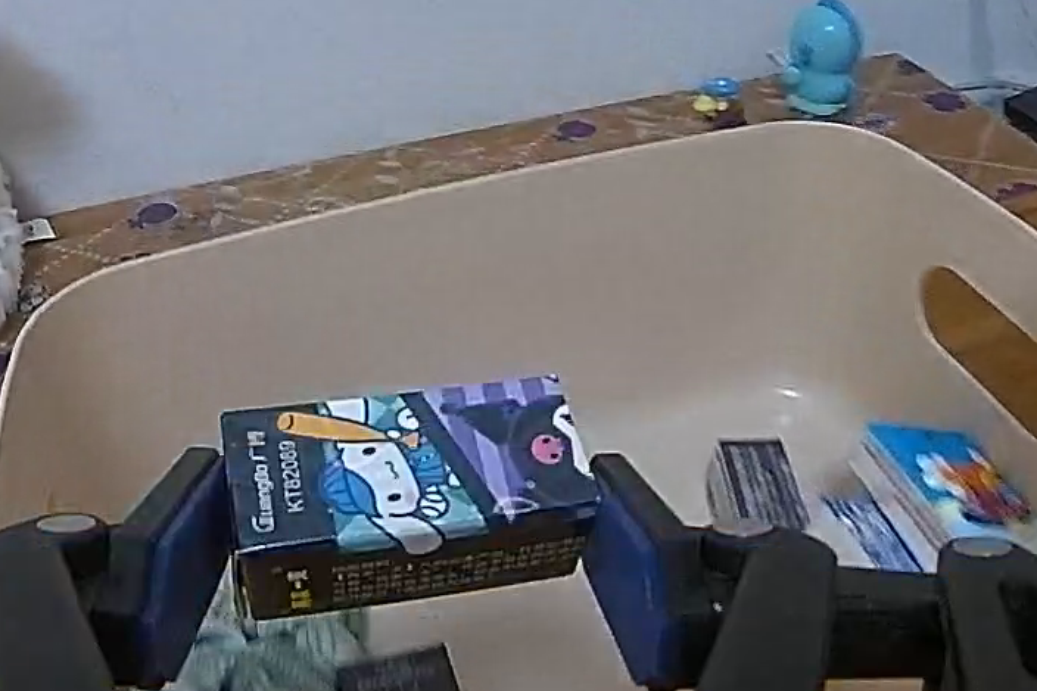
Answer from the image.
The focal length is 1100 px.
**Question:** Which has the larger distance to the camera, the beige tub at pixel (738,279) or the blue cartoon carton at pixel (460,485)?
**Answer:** beige tub

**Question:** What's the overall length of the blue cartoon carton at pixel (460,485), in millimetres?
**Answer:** 46

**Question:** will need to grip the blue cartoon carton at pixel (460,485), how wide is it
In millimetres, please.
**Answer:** 28

